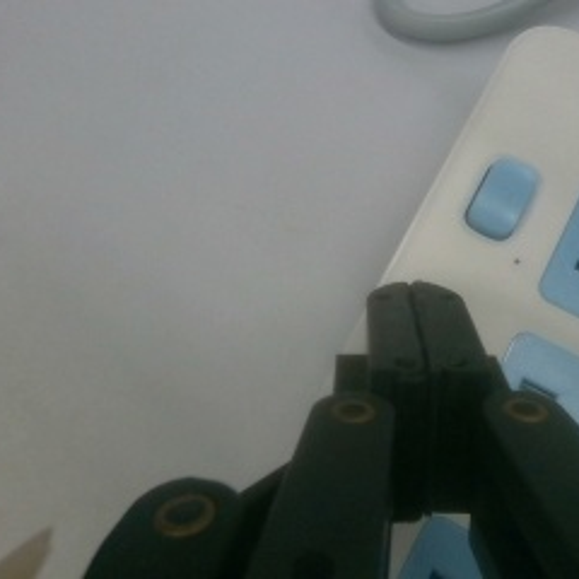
Operator: What's the minimum gripper opening that fits around the blue switch @ (x=505, y=194)?
1: 22 mm
2: 11 mm
Robot: 2
